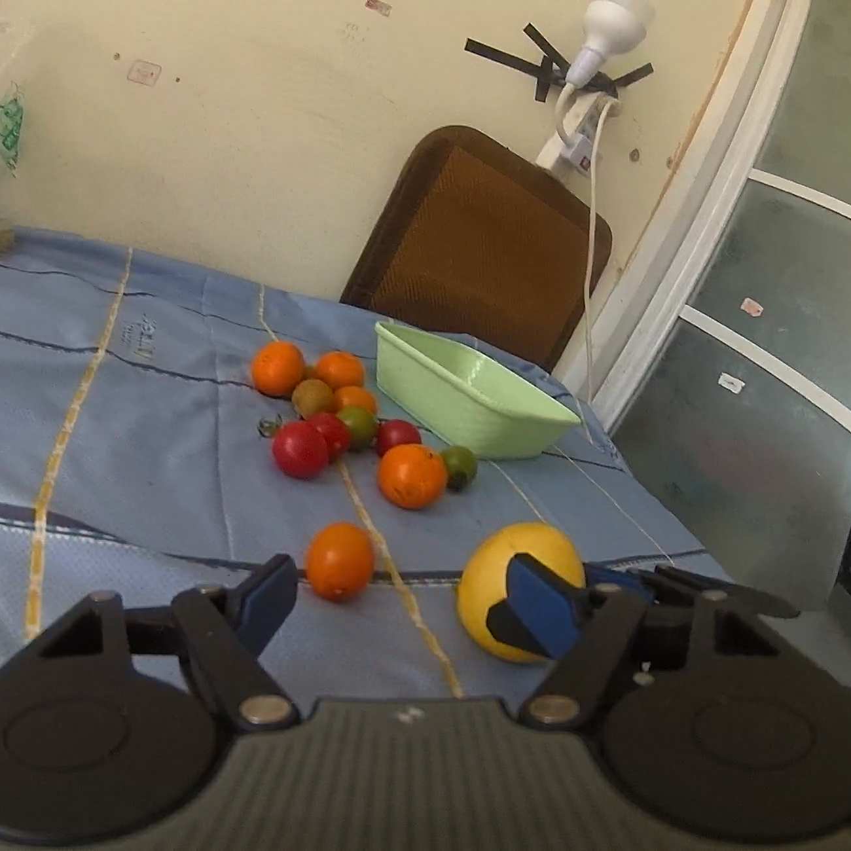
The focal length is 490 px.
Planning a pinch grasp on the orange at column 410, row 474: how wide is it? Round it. ~4 centimetres
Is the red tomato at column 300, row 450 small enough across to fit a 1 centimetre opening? No
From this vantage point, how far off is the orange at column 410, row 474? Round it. ~27 centimetres
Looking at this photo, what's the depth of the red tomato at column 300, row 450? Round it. ~25 centimetres
